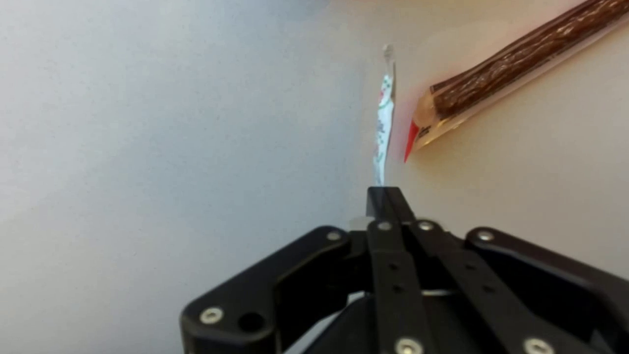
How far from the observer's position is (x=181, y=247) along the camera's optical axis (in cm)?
23.1

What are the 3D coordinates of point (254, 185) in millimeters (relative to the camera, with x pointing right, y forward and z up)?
(-39, 226, -4)

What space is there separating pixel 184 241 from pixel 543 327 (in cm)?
20.4

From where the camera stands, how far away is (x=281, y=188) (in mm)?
229

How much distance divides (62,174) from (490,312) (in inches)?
8.98

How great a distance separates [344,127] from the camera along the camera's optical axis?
223mm

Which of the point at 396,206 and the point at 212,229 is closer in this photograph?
the point at 396,206

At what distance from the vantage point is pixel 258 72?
20.7 centimetres

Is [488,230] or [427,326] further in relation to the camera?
[488,230]

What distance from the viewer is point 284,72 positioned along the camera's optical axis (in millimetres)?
209

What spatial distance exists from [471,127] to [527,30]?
66mm

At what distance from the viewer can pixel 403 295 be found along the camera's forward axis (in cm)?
8.7

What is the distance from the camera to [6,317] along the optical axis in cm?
22.8

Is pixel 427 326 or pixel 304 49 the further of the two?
pixel 304 49

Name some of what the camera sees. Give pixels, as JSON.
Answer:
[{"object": "sachet", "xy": [384, 126]}]

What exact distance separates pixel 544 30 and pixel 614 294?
18.1 centimetres

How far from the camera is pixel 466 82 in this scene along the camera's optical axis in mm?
216

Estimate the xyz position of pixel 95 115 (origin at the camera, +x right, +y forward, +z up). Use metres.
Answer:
(-0.124, 0.202, 0.035)
